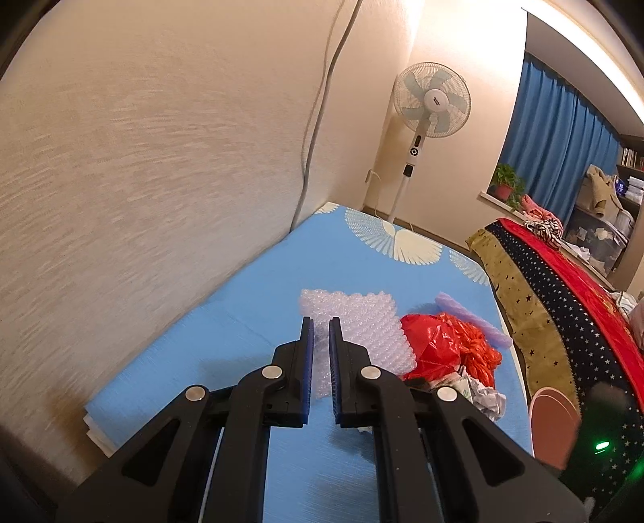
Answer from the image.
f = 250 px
The fan at pixel (431, 101) and the bubble wrap sheet at pixel (362, 322): distance? Answer: 51.8 in.
Give me the difference in range between point (463, 139) and the bubble wrap sheet at pixel (362, 322), the first being farther. Answer: 45.0 in.
please estimate depth for the fan at pixel (431, 101) Answer: 38.7 in.
